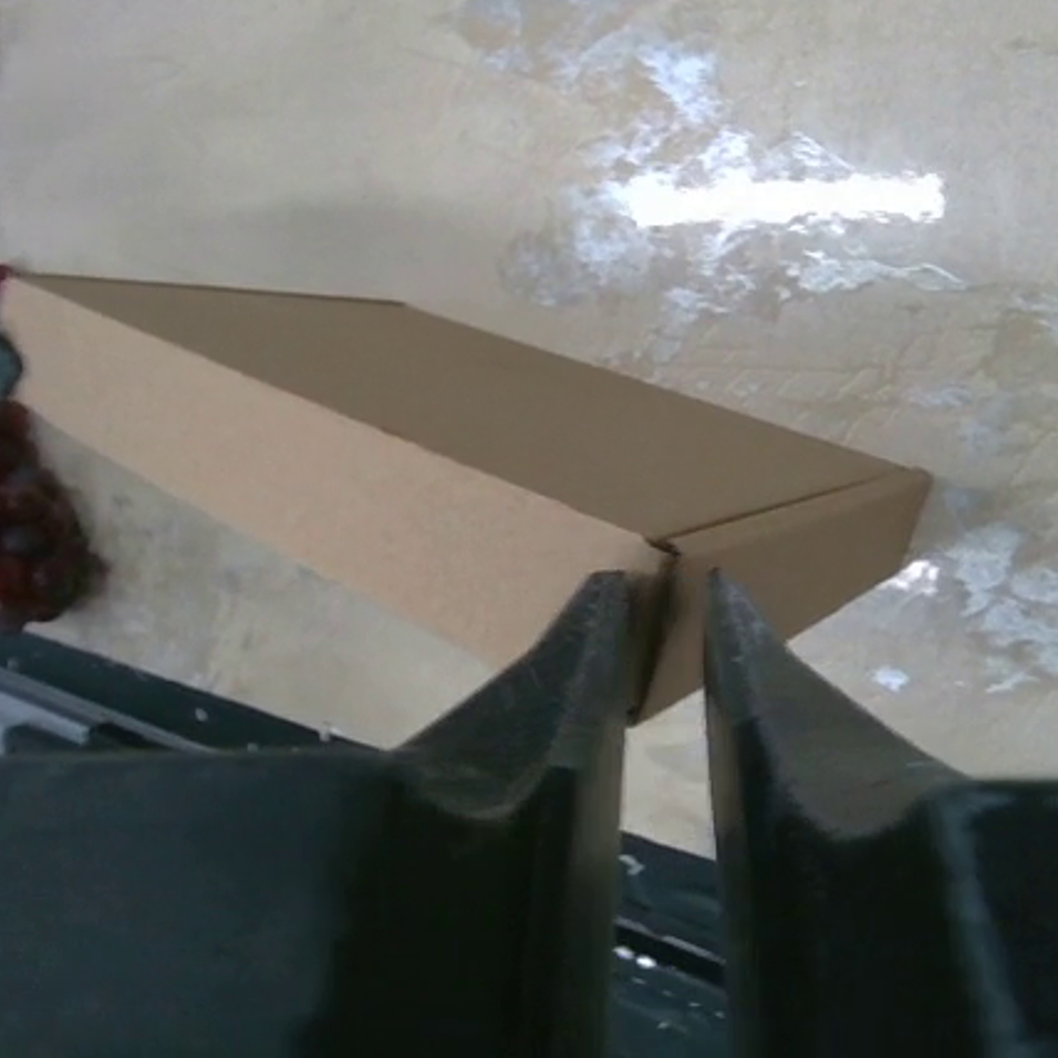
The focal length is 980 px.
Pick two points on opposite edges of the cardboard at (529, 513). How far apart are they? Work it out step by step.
Actual size ≈ 20.6 cm
Endpoints: (15, 346), (831, 611)
Apparent size = √((831 − 15)² + (611 − 346)²) = 858 px
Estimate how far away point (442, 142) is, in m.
0.331
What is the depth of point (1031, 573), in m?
0.248
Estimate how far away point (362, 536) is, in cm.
17.5
